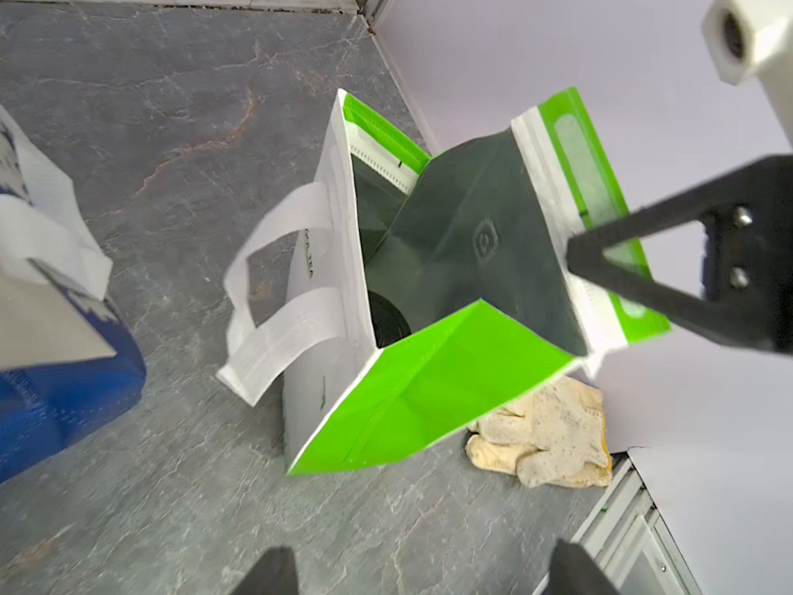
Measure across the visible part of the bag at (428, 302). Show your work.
Real span ≈ 16.2 cm
Opposite edges: (336, 99), (480, 415)
Span in pixels = sqrt((480 - 336)^2 + (415 - 99)^2) = 347 px
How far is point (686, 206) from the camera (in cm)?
17.1
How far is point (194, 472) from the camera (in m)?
0.374
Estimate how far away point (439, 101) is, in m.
0.668
